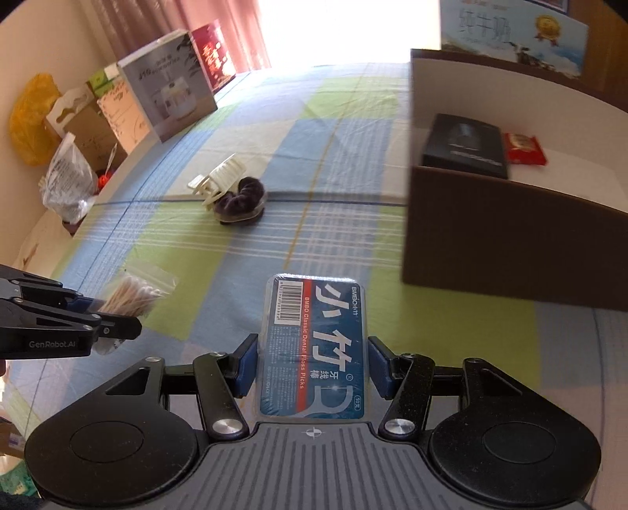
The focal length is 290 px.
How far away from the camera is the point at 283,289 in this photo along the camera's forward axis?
14.0 cm

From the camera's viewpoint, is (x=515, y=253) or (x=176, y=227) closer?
(x=515, y=253)

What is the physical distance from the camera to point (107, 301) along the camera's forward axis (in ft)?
0.637

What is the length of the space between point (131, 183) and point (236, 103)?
252mm

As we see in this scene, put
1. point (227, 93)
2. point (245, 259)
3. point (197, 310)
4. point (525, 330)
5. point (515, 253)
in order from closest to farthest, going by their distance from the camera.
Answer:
point (515, 253) < point (525, 330) < point (197, 310) < point (245, 259) < point (227, 93)

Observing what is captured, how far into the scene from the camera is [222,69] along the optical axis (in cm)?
54.1

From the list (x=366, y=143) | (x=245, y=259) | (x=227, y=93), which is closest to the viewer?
(x=245, y=259)

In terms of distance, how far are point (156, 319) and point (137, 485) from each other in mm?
255

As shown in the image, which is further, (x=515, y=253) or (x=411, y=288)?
(x=411, y=288)

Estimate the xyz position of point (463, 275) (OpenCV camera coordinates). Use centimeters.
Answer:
(11.3, 0.3, 20.0)

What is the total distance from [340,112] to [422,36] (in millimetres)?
1347

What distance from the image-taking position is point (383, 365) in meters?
0.102

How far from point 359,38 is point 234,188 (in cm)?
155.7

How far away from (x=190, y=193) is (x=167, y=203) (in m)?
0.038

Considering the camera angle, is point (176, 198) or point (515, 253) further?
point (176, 198)

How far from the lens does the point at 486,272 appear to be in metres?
0.188

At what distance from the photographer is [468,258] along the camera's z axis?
181 mm

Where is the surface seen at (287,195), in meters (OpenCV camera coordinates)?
(-0.028, -0.084, 0.318)

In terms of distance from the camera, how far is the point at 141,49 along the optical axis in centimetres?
35.1

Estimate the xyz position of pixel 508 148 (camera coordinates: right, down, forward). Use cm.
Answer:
(23.1, -14.6, 27.0)

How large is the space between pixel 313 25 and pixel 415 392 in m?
1.771

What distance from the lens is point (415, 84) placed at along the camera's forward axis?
0.950 ft

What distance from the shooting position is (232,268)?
276mm
